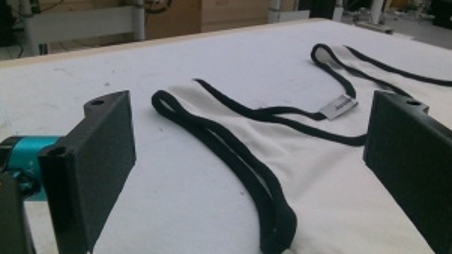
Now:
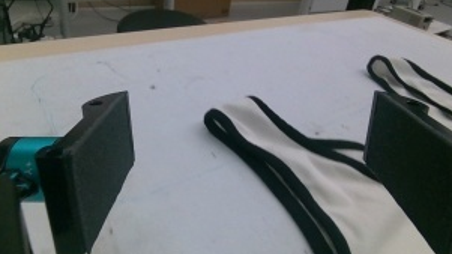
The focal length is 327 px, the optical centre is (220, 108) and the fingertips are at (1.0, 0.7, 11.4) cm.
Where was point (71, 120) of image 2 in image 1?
[26, 114]
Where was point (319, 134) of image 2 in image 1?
[261, 107]
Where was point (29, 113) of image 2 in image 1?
out of view
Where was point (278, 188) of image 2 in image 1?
[219, 148]
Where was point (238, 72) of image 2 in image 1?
[190, 68]
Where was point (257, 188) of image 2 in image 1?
[199, 149]
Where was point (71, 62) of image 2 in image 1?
[28, 71]
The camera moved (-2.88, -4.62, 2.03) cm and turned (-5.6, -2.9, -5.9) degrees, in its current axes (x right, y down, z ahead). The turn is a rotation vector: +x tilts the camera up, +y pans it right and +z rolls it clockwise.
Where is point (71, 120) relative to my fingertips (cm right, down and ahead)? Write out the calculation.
Match in image 1: (26, 114)
Lens distortion: small
Corrected for the turn = (26, 114) rotated by (5.6, 2.9, 5.9) degrees = (49, 64)
Disparity in y = 64 − 120 = -56 px
Pixels from centre = 64 − 108 = -44 px
Depth = (focal length × move down − pixels from centre × move ahead) / disparity = (327 × (-4.62) − (-44) × 2.03) / (-56) = (-1510.74 − (-89.32)) / (-56) = -1421.42 / (-56) = 25.4 cm
Right of the camera = (x − centre x) × depth / focal length = (71 − 220) × 25.4 / 327 = -11.6 cm
Down from the camera = (y − centre y) × depth / focal length = (120 − 108) × 25.4 / 327 = 0.9 cm
Offset = (right, down, depth) − fingertips = (-11.6, 0.9, 25.4) − (1.0, 0.7, 11.4) = (-12.6, 0.2, 14.0) cm
Between the fingers? no
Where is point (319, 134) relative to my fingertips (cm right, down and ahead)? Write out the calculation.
Match in image 1: (261, 107)
Lens distortion: small
Corrected for the turn = (261, 107) rotated by (5.6, 2.9, 5.9) degrees = (280, 80)
Disparity in y = 80 − 134 = -54 px
Pixels from centre = 80 − 108 = -28 px
Depth = (focal length × move down − pixels from centre × move ahead) / disparity = (327 × (-4.62) − (-28) × 2.03) / (-54) = (-1510.74 − (-56.84)) / (-54) = -1453.9 / (-54) = 26.9 cm
Right of the camera = (x − centre x) × depth / focal length = (319 − 220) × 26.9 / 327 = 8.1 cm
Down from the camera = (y − centre y) × depth / focal length = (134 − 108) × 26.9 / 327 = 2.1 cm
Offset = (right, down, depth) − fingertips = (8.1, 2.1, 26.9) − (1.0, 0.7, 11.4) = (7.1, 1.4, 15.5) cm
Between the fingers? no
